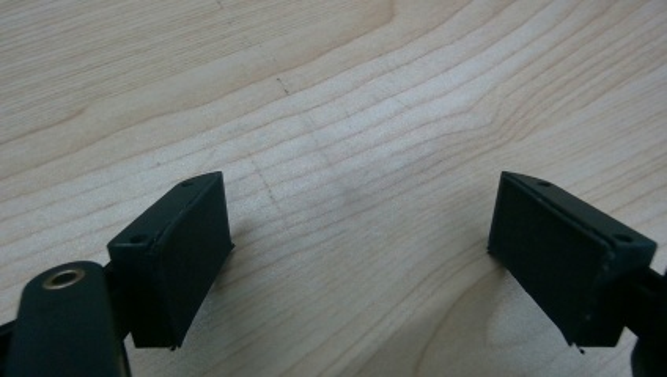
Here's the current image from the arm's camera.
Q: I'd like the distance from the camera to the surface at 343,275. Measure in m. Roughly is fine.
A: 0.10
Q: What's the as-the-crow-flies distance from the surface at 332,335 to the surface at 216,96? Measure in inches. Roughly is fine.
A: 4
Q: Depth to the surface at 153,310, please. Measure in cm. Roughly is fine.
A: 6
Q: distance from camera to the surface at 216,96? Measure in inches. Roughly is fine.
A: 5
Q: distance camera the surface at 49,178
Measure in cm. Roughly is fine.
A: 11
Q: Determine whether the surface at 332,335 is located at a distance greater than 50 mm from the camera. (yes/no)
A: yes
